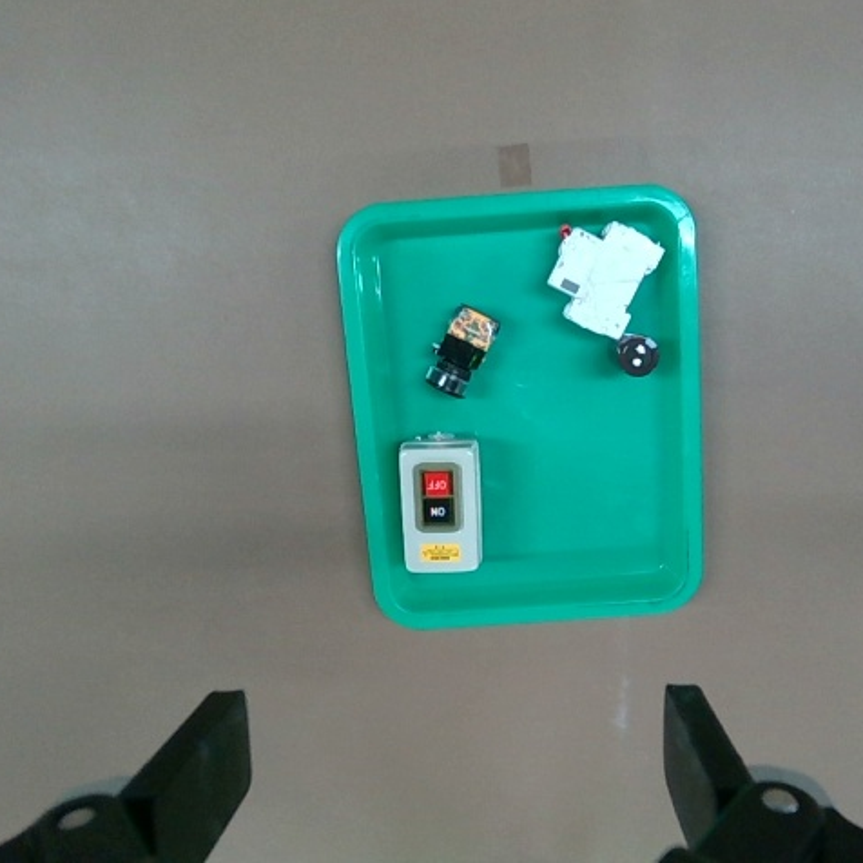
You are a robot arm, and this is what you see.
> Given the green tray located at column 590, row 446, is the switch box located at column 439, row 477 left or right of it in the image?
left
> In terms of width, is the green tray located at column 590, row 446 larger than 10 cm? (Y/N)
Y
